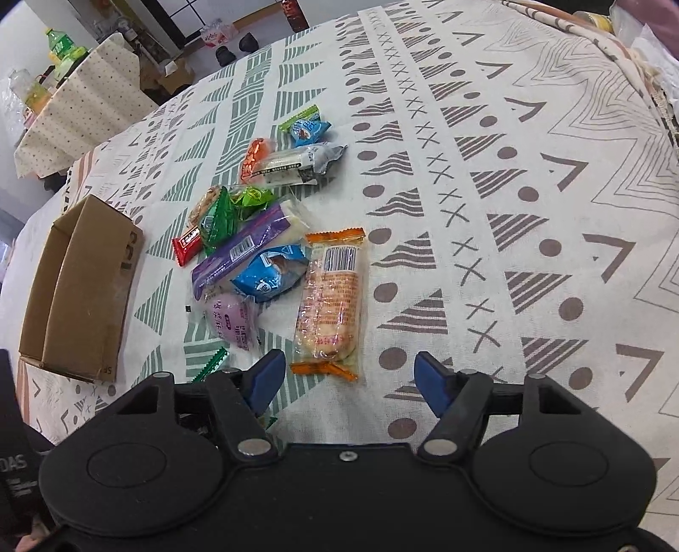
From the viewpoint of this photo, the surface at (x=229, y=38) is 70.9 in away.
For the surface at (x=147, y=254) versus the surface at (x=578, y=133), the deeper object is the surface at (x=147, y=254).
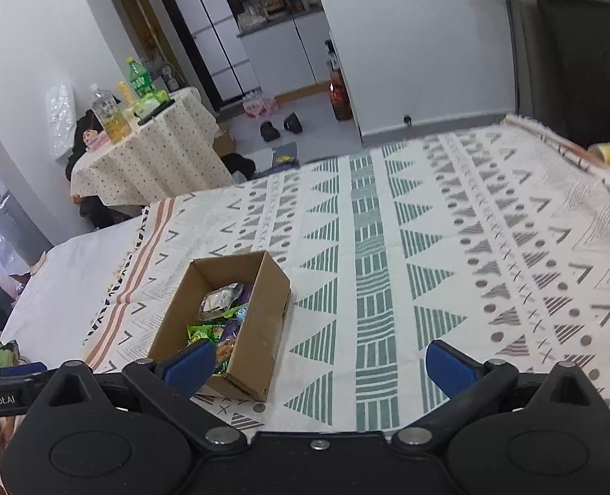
From the viewpoint of this photo, the surface at (x=220, y=55) is 115.2 in away.
For the surface at (x=514, y=30) versus the surface at (x=517, y=110), the deeper object is the surface at (x=517, y=110).
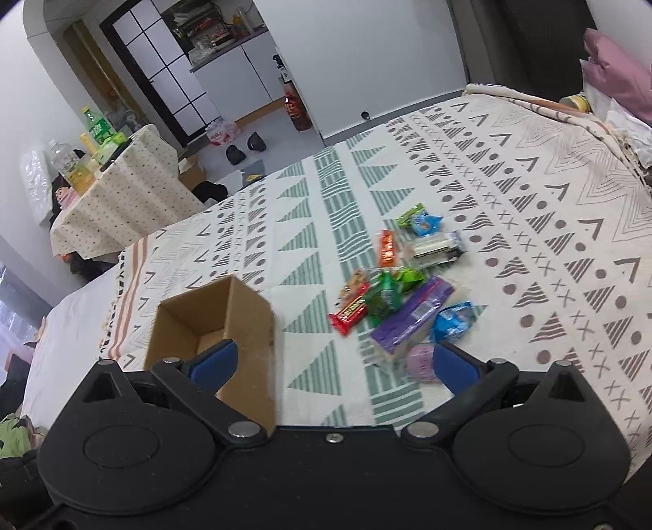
From the viewpoint of this photo, the surface at (x=256, y=173) is 70.3 in away.
For the surface at (x=382, y=148) versus the surface at (x=231, y=48), the deeper object is the surface at (x=231, y=48).
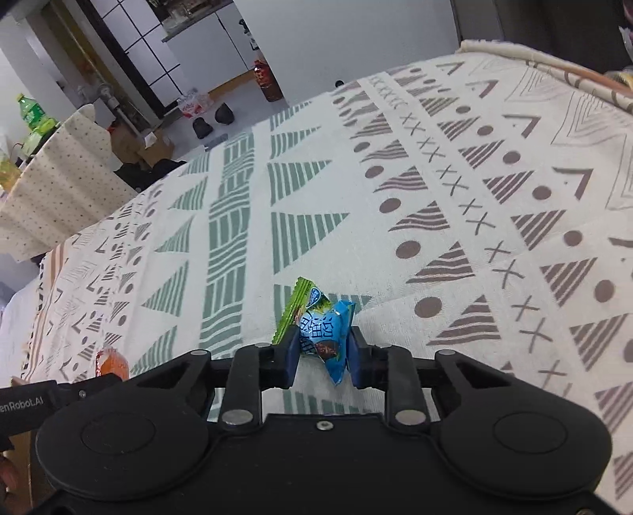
From the viewpoint of this photo, the surface at (x=381, y=277) is 8.0 in away.
For the surface at (x=91, y=330) versus the surface at (x=110, y=252), the deeper object is the surface at (x=110, y=252).
